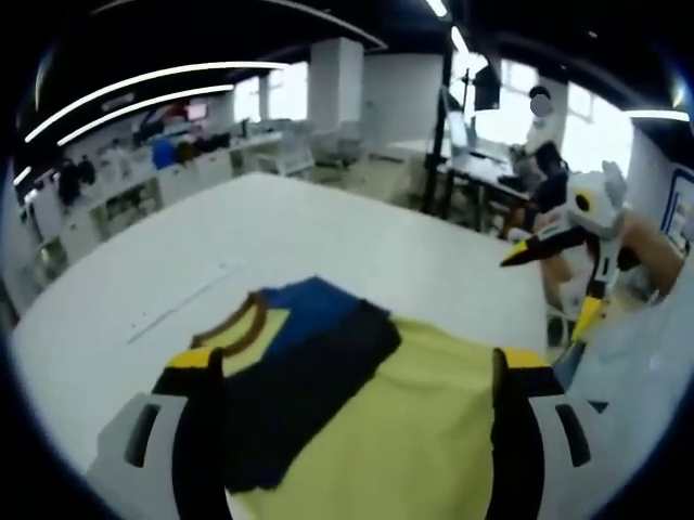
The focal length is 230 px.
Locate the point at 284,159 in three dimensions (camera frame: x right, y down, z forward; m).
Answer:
(-0.660, -0.871, 1.956)

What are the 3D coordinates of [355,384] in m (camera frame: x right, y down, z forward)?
(0.000, 0.153, 0.239)

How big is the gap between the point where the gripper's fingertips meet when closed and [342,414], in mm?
152

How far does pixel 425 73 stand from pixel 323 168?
2733 millimetres

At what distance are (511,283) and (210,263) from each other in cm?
62.8

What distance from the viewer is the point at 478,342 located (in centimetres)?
28.8

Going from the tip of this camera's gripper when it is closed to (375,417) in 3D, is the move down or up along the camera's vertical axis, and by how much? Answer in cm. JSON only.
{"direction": "down", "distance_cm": 13.0}

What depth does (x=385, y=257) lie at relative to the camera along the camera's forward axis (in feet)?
1.509

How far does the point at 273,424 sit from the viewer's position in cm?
18.5

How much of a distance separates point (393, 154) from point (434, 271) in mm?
4483

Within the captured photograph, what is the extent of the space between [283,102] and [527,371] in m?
6.086

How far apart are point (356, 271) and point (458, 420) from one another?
30.2cm

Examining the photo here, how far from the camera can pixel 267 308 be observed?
32.8cm

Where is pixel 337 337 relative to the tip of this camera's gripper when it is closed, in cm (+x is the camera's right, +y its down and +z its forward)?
(-2.1, 6.2, 16.7)

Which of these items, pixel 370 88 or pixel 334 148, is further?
pixel 370 88

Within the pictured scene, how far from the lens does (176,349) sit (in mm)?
242

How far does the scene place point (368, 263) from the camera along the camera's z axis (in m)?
0.442

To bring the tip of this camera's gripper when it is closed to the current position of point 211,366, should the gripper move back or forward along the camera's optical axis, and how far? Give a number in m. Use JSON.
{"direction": "back", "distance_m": 0.051}

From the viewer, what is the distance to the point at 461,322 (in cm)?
32.3

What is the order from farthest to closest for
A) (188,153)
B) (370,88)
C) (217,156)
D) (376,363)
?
(370,88)
(217,156)
(188,153)
(376,363)

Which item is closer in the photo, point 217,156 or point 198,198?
point 198,198

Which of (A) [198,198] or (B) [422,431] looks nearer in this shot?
(B) [422,431]

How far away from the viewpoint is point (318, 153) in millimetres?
3245

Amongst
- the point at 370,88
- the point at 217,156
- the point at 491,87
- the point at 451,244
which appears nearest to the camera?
the point at 451,244

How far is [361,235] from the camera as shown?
52.6 cm

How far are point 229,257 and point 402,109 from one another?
4504 millimetres

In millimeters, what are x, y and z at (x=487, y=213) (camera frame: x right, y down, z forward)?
(1131, -336, 1725)
